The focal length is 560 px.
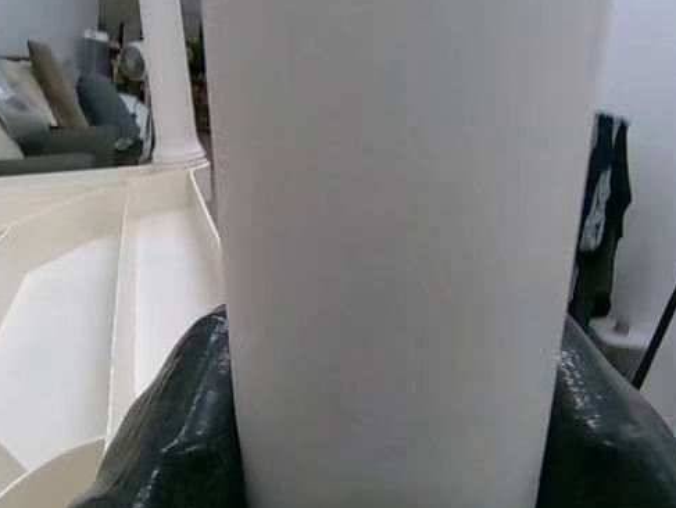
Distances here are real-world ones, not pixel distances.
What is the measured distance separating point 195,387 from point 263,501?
15mm

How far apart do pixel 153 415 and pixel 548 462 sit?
4.3cm

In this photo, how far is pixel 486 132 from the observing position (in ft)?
0.179

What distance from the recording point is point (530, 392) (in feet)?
0.194

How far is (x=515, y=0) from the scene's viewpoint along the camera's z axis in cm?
5.6

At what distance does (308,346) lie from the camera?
55mm

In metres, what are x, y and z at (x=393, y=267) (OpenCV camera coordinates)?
(0.005, 0.001, 0.053)

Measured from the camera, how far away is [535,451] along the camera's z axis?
6.1 centimetres

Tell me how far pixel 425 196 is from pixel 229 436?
32 millimetres

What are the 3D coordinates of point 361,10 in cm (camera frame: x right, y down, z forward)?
(0.2, -2.3, 5.4)

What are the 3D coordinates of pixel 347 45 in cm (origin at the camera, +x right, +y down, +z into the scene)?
(0.1, -2.0, 5.5)

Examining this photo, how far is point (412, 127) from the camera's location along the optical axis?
0.175 feet

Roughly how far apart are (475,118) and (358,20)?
1.4cm

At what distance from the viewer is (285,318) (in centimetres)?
5.6

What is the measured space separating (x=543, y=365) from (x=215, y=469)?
3.5 centimetres

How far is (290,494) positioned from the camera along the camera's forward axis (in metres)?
0.059

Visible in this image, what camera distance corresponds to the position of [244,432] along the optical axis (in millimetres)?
61
